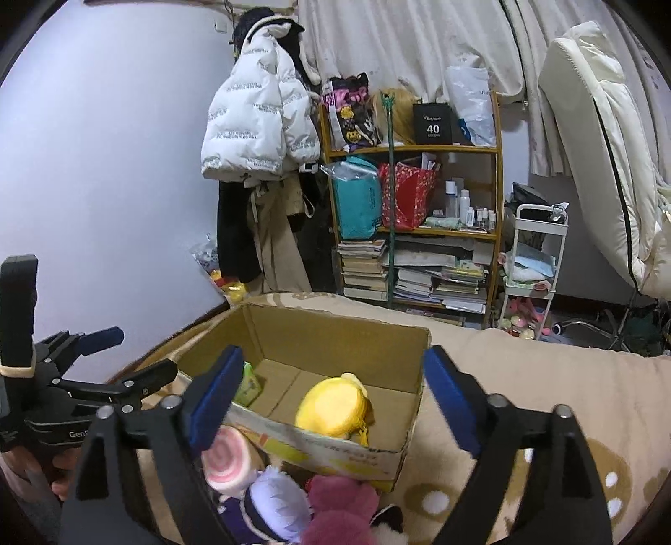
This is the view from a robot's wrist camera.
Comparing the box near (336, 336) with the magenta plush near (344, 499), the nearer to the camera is the magenta plush.
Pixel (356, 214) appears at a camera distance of 993 mm.
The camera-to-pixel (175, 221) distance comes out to 1026 mm.
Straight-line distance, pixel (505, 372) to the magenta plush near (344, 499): 288 mm.
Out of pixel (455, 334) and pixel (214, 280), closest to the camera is pixel (455, 334).
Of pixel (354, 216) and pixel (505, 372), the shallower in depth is pixel (505, 372).
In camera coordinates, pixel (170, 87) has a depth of 797 mm.
